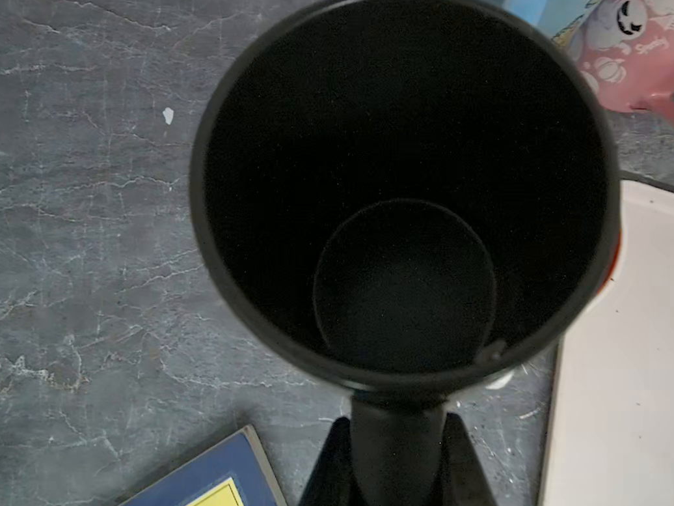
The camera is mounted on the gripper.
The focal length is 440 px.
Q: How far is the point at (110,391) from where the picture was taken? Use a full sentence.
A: The point at (110,391) has a depth from the camera of 10 inches.
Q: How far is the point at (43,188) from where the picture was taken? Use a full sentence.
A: The point at (43,188) has a depth from the camera of 11 inches.
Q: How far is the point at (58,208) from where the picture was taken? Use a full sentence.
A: The point at (58,208) has a depth from the camera of 11 inches.
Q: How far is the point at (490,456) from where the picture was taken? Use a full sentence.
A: The point at (490,456) has a depth from the camera of 10 inches.
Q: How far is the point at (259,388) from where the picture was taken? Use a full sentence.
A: The point at (259,388) has a depth from the camera of 10 inches.
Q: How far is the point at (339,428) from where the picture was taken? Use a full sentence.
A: The point at (339,428) has a depth from the camera of 4 inches.
